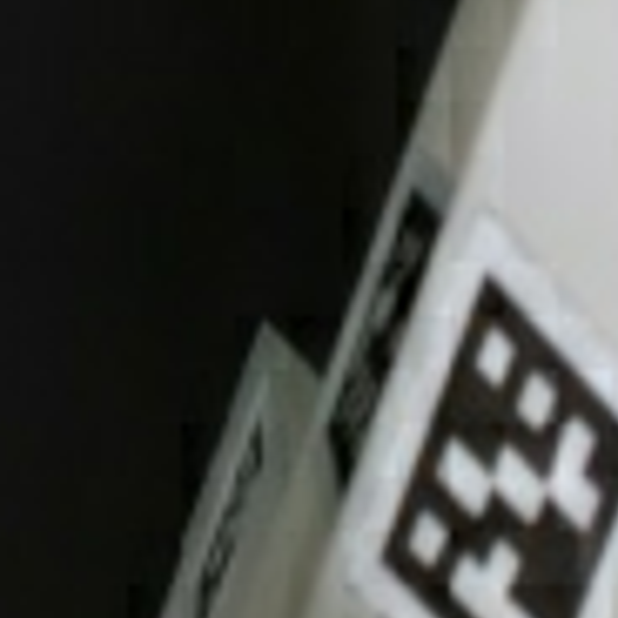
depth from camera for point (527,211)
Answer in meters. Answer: 0.104
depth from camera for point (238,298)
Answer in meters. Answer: 0.206
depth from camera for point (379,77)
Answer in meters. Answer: 0.203
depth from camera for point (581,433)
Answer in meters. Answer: 0.106
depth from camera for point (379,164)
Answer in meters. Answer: 0.205
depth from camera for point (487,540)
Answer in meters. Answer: 0.106
